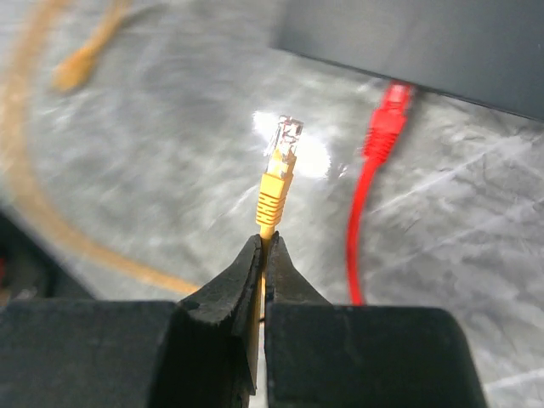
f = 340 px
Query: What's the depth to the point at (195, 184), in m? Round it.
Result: 0.21 m
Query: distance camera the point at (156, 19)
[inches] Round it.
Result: 8 in
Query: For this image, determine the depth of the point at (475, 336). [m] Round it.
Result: 0.16 m
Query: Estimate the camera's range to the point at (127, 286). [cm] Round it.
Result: 27 cm
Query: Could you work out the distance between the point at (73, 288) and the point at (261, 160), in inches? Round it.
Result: 9 in
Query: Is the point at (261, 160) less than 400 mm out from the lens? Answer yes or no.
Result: Yes
